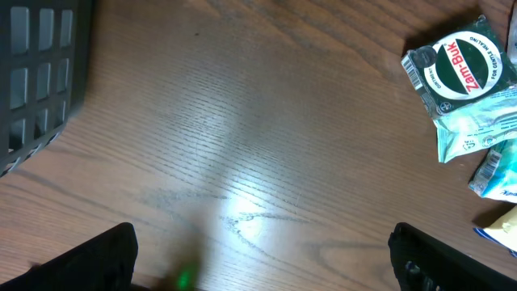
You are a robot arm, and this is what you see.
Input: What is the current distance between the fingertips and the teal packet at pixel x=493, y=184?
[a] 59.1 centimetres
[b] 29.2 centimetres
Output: b
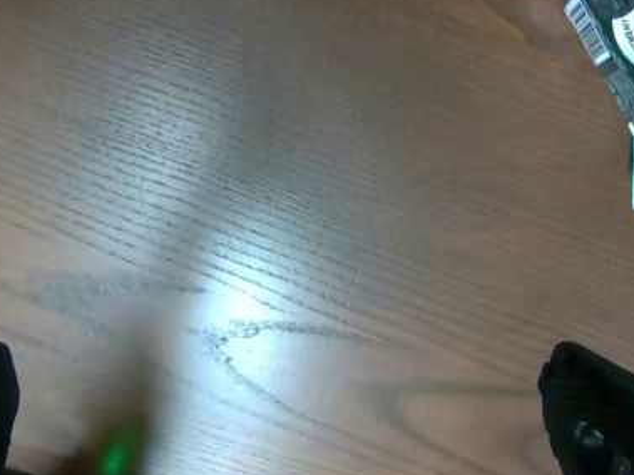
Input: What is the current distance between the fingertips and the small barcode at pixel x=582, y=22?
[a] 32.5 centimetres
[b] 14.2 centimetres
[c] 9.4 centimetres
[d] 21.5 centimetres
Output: d
